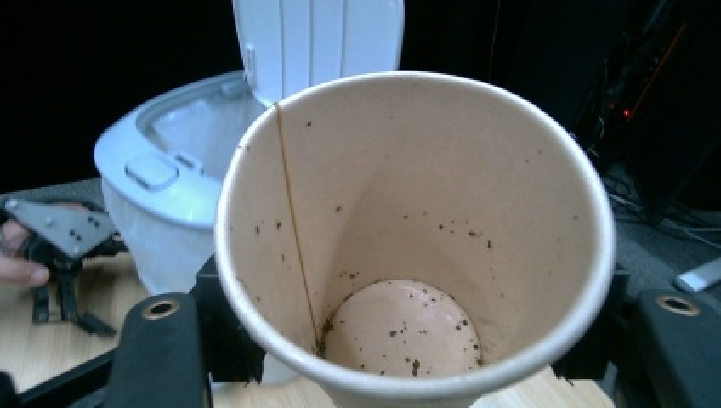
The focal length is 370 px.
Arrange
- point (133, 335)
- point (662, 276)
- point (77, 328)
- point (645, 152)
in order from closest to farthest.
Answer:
point (133, 335), point (77, 328), point (662, 276), point (645, 152)

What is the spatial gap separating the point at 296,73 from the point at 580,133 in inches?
67.23

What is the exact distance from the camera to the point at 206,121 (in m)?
0.34

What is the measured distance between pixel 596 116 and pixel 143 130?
1.86 metres

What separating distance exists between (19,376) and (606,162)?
2156mm

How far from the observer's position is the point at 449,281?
0.15 metres

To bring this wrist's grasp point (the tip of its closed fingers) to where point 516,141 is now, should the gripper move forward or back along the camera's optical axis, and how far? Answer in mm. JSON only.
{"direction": "back", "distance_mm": 25}

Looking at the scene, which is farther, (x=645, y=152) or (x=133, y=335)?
(x=645, y=152)

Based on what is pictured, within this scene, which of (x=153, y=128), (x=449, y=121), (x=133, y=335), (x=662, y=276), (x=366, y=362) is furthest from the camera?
(x=662, y=276)

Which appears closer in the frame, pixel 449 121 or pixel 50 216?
pixel 449 121

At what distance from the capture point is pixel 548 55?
1.37 meters

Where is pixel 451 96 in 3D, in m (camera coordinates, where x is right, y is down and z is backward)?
(0.023, -0.027, -0.093)

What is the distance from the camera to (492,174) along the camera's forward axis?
0.320 ft

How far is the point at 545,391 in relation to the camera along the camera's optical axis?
1.268 feet

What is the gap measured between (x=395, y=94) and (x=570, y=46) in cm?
151.9

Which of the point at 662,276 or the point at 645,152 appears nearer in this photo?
the point at 662,276

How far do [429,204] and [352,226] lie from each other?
2.9cm

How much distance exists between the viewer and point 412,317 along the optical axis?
15.2cm

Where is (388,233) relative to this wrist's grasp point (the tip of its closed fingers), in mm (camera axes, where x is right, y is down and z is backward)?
(3, 5, -35)

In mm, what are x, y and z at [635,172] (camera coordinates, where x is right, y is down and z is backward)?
(1274, -144, -1697)

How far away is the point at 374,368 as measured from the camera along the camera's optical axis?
131 mm

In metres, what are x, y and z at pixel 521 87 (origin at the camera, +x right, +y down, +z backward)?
(0.657, -0.473, -1.498)

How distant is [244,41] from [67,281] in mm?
311

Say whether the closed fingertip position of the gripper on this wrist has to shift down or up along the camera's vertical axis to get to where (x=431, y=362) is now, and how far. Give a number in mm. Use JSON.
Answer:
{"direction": "down", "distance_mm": 50}

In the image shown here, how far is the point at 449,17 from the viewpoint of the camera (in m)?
1.32

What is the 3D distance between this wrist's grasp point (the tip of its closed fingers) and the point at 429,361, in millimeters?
55

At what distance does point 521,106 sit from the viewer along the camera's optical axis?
8.3 cm
